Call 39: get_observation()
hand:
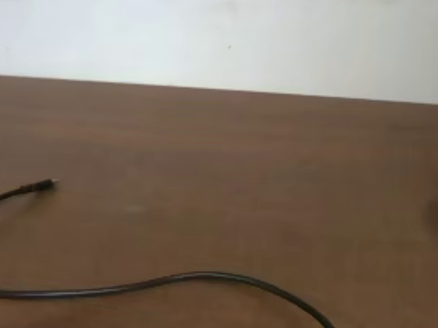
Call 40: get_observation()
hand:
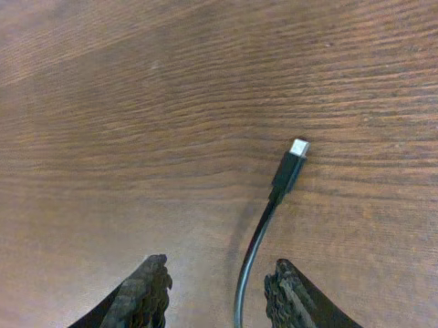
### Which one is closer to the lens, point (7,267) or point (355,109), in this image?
That's point (355,109).

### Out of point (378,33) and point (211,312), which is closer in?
Point (378,33) is nearer the lens.

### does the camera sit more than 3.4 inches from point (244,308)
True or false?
true

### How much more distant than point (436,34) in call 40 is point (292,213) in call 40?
By about 1.4 inches.

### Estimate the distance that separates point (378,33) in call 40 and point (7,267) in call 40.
Straight line: 14.9 inches.

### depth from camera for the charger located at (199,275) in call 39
Depth: 13.7 inches.

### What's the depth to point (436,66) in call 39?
22.5 inches from the camera.

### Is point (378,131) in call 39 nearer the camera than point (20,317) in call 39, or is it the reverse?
Point (20,317) in call 39, it seems.

